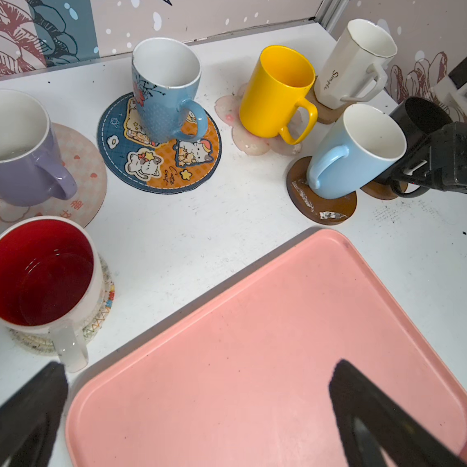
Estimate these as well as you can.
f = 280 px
- If the camera had to dodge the plain white mug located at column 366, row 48, which way should it dodge, left or right? Format: JSON
- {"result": "left"}
- Pushing the plain white mug leftward: does that bring it nearer the image centre? Format: JSON
- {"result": "yes"}
